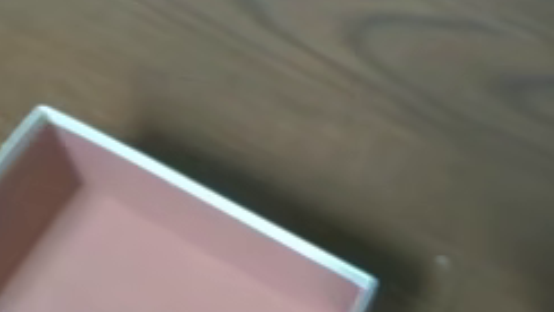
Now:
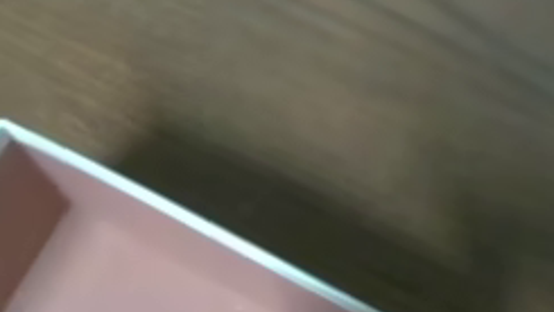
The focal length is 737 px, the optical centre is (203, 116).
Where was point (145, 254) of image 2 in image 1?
[134, 219]
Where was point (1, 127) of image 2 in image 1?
[41, 112]
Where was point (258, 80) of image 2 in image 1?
[225, 102]
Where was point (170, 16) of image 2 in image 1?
[163, 55]
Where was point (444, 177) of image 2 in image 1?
[354, 174]
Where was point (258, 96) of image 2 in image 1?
[224, 113]
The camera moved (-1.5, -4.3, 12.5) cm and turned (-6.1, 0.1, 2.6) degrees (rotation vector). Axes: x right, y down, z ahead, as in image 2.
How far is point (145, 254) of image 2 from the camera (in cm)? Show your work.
In image 1: (134, 219)
Lens distortion: small
Without the rotation = (134, 219) rotated by (6.1, -0.1, -2.6) degrees = (136, 143)
Shift in y = 143 - 254 = -111 px
Pixels from centre = 143 - 116 = 27 px
Depth = (focal length * move down - pixels from centre * move ahead) / shift = (737 * (-4.3) - 27 * 12.5) / (-111) = (-3169.1 - 337.5) / (-111) = -3506.6 / (-111) = 31.6 cm
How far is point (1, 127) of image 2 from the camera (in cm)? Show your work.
In image 1: (41, 112)
Lens distortion: small
Without the rotation = (41, 112) rotated by (6.1, -0.1, -2.6) degrees = (37, 41)
Shift in y = 41 - 127 = -86 px
Pixels from centre = 41 - 116 = -75 px
Depth = (focal length * move down - pixels from centre * move ahead) / shift = (737 * (-4.3) - (-75) * 12.5) / (-86) = (-3169.1 - (-937.5)) / (-86) = -2231.6 / (-86) = 25.9 cm
